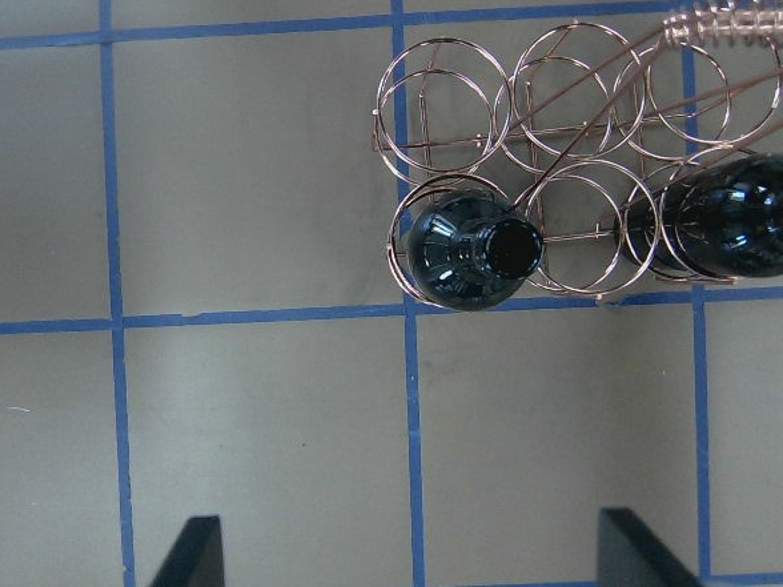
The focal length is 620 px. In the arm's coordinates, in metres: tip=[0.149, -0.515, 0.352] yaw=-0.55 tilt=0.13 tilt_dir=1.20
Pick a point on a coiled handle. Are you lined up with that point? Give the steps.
Coiled handle: pixel (749, 16)
Spot straight below the gripper: (387, 383)
Gap right in the picture ≈ 0.110 m
Gap up in the picture ≈ 0.145 m
Picture right, in the arm's axes = (cos(yaw), sin(yaw)) = (cos(-0.55), sin(-0.55)) = (0.853, -0.523)
Picture up, in the arm's axes = (-sin(yaw), cos(yaw)) = (0.523, 0.853)
Move = gap right · picture right + gap up · picture up = 0.110 · (0.853, -0.523) + 0.145 · (0.523, 0.853) = (0.170, 0.066) m
Goal = tip + move = (0.149, -0.515) + (0.170, 0.066) = (0.319, -0.449) m
Distance to move = √(0.170² + 0.066²) = 0.182 m
Lined up (within 0.02 m)? 0.182 ≥ 0.02, so no
